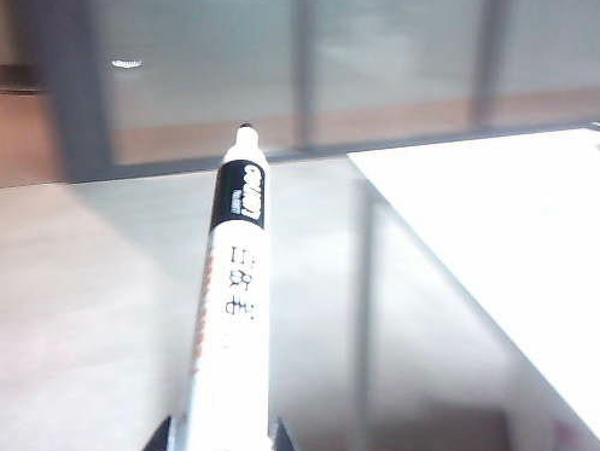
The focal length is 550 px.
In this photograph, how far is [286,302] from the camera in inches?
74.36

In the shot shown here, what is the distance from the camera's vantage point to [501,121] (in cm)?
300.2

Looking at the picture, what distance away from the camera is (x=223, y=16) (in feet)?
8.00

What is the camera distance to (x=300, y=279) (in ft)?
6.61

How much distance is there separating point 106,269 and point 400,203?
142.5 centimetres

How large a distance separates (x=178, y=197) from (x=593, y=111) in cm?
229.9

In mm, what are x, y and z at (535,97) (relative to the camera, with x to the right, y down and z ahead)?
(1247, -680, 2972)

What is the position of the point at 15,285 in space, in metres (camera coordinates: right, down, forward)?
(-0.982, 0.208, 1.865)

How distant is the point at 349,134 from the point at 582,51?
49.94 inches

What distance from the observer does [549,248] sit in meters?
0.71

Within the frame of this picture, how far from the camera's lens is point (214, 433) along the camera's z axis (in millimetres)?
95

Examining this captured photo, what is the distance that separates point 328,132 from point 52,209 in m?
1.39

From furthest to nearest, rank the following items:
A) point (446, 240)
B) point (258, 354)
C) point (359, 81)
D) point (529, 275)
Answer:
point (359, 81) → point (446, 240) → point (529, 275) → point (258, 354)

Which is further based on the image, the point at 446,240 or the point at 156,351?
the point at 156,351

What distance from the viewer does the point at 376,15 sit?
2605 millimetres

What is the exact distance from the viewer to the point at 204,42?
8.101 feet

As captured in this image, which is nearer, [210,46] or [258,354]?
[258,354]

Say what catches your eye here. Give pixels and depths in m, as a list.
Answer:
- marker pen [231,327]: 0.107 m
- white bench [535,277]: 0.652 m
